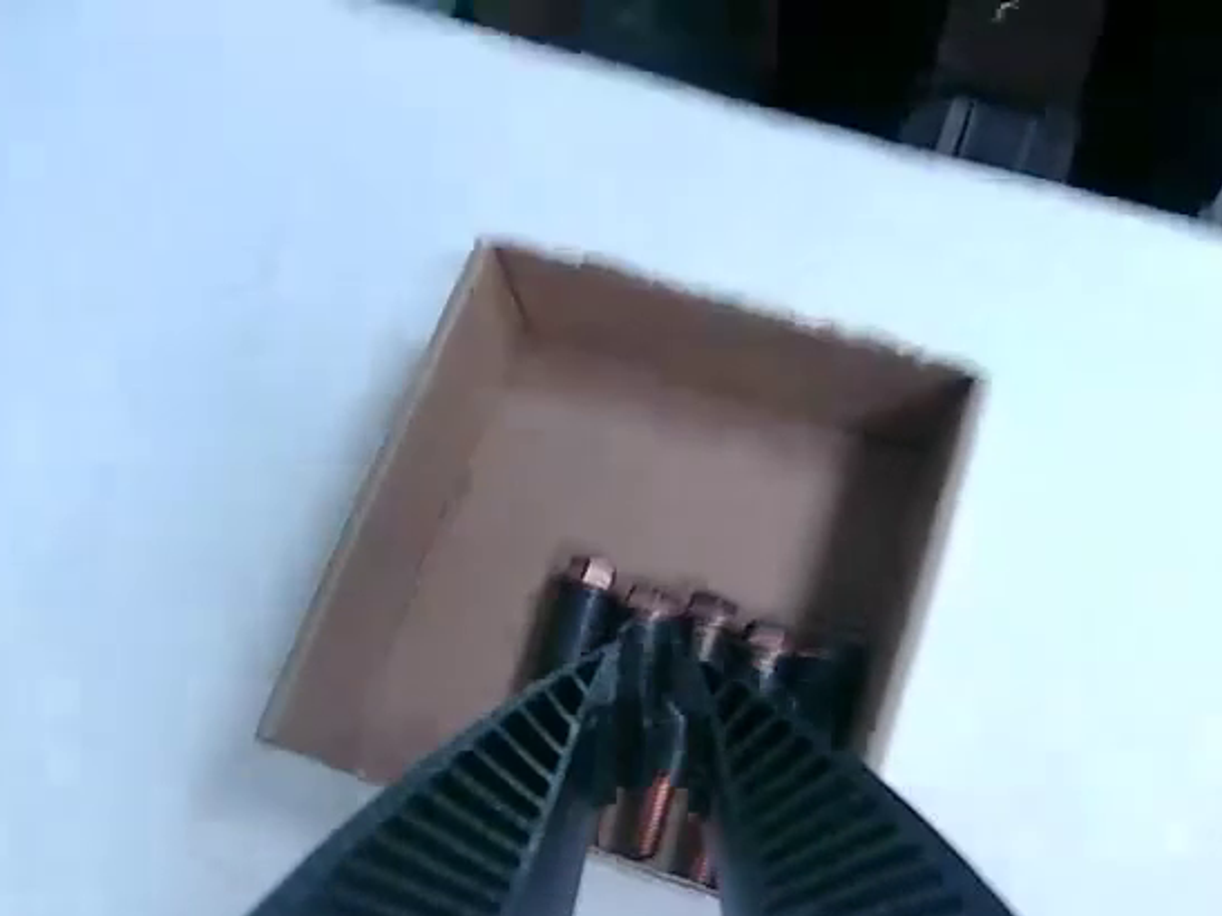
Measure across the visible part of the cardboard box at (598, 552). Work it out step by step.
Real size ≈ 15.0 cm
Edge pixels: (365, 487), (913, 642)
Size in the image = √((913 − 365)² + (642 − 487)²) = 569 px
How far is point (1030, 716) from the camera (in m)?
0.292
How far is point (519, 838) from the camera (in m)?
0.099
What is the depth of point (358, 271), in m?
0.345
